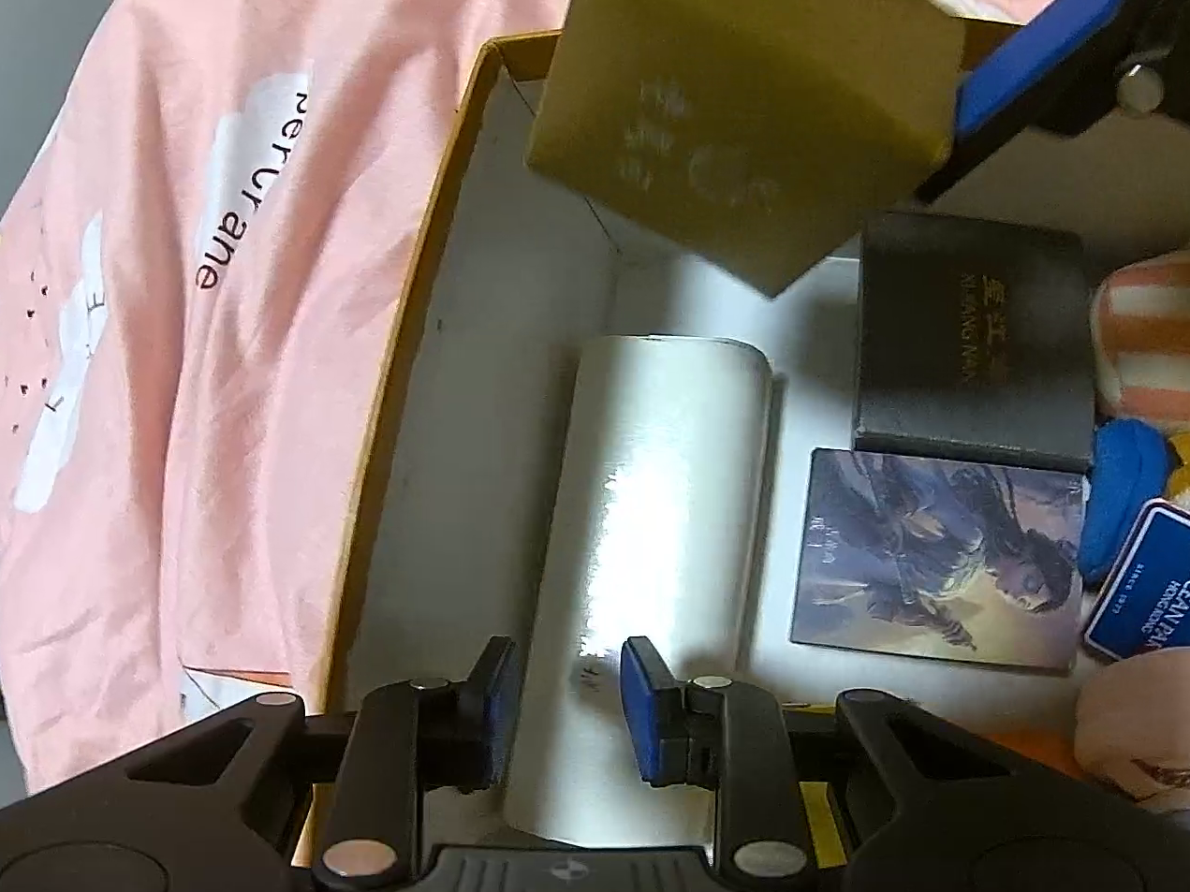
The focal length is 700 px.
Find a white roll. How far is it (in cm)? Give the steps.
Position in the image: (658, 556)
Edges: (542, 573), (747, 609)
Apparent span = √((747 - 542)² + (609 - 573)²) = 208 px
Real span ≈ 6.3 cm
Depth = focal length · real span / apparent span = 700 · 6.3 / 208 = 21.2 cm
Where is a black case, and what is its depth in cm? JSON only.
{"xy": [972, 351], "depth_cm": 17.2}
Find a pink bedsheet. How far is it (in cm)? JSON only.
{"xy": [189, 237], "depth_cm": 35.7}
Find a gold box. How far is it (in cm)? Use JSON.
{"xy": [739, 97], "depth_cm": 9.0}
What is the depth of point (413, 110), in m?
0.303
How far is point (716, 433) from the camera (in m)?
0.204
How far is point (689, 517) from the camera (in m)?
0.202
